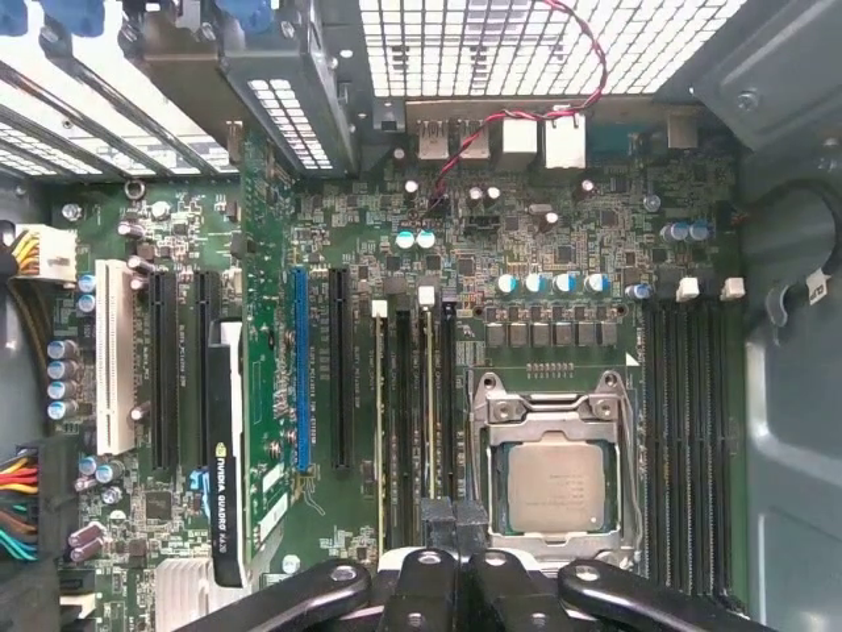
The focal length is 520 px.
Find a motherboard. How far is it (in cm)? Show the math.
Position in the image: (384, 321)
Edges: (78, 389), (740, 353)
Size in the image = √((740 − 78)² + (389 − 353)²) = 663 px
True size ≈ 30.8 cm
Distance = focal length × true size / size in the image = 520 × 30.8 / 663 = 24.2 cm
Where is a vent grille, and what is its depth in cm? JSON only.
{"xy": [430, 46], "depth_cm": 16.7}
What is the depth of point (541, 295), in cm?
24.1
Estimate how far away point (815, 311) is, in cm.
20.3
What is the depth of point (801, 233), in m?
0.206
